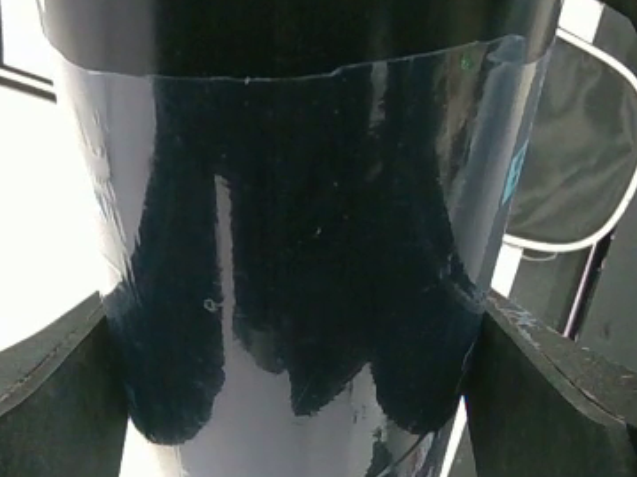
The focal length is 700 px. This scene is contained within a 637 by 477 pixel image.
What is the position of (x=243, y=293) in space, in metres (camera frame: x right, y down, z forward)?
(-0.010, 0.007, 0.091)

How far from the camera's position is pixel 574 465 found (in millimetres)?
82

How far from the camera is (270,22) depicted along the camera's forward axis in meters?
0.07

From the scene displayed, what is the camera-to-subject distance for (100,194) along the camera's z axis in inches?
3.74

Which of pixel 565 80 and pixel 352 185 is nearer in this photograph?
pixel 352 185

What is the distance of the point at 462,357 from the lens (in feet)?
0.38

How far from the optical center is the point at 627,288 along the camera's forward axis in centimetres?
35.4

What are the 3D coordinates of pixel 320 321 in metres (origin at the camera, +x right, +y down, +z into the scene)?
(0.000, 0.011, 0.093)

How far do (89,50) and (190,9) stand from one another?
0.054 ft

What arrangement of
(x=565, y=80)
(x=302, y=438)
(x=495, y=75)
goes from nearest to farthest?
(x=495, y=75)
(x=302, y=438)
(x=565, y=80)

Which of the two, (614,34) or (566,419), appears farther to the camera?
(614,34)

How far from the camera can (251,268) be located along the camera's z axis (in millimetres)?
88

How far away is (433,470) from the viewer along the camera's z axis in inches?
5.30

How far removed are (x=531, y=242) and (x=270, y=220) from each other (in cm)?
28.3

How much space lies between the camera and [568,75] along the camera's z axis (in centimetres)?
34.3

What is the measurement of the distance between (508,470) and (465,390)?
0.03 metres

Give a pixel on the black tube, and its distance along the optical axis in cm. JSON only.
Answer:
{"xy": [288, 224], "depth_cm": 8.3}
